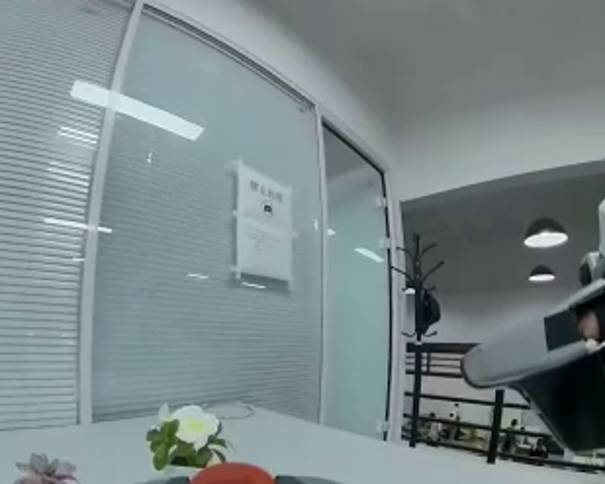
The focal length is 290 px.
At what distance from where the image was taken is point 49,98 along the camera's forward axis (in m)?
0.715

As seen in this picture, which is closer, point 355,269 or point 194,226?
point 194,226

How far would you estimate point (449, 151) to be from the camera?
8.313ft

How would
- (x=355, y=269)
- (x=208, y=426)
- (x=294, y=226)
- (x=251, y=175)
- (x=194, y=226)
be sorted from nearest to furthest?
(x=208, y=426), (x=194, y=226), (x=251, y=175), (x=294, y=226), (x=355, y=269)

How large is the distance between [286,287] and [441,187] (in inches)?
71.17

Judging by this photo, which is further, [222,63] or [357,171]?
[357,171]

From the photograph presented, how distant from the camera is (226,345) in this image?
99.7 centimetres

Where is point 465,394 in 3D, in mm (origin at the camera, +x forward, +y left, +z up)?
(2138, -1398, -1146)

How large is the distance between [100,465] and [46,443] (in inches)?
7.58

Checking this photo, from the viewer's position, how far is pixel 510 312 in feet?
9.453

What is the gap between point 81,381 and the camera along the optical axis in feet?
1.876

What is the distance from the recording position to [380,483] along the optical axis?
0.410 meters

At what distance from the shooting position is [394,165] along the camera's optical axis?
108.64 inches

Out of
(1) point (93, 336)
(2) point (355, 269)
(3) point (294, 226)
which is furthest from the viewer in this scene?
(2) point (355, 269)

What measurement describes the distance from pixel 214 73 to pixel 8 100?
0.861 m

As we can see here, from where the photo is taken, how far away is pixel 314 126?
1.828 meters

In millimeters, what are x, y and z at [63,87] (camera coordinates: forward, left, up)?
(757, 701, 553)

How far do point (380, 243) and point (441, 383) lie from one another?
127.5 centimetres

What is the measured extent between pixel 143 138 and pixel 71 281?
0.556m

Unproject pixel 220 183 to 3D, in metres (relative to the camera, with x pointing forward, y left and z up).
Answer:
(1.162, 0.312, 0.239)

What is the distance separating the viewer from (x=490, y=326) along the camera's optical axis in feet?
9.768

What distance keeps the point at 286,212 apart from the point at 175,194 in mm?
559

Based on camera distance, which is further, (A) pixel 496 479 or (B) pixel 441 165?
(B) pixel 441 165
